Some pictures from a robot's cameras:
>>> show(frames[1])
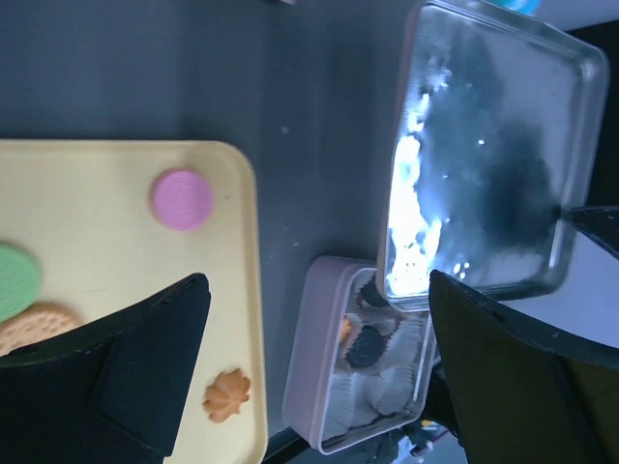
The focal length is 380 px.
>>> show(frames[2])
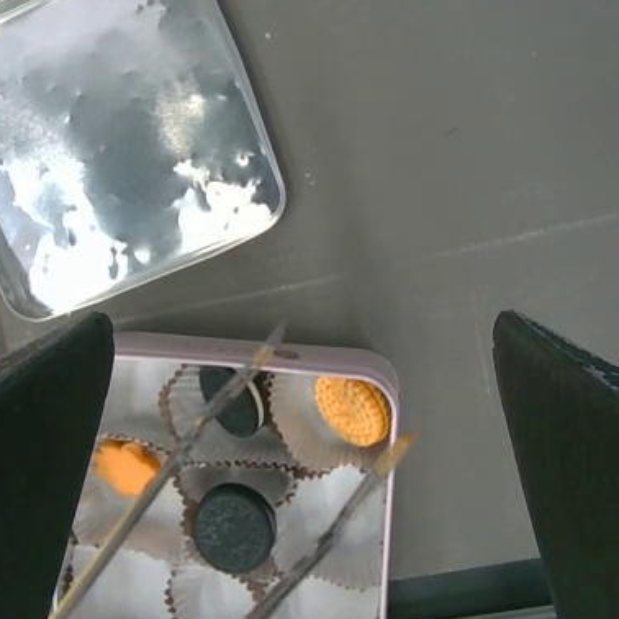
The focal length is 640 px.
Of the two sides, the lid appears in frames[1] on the right.
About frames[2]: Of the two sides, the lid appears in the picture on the left.
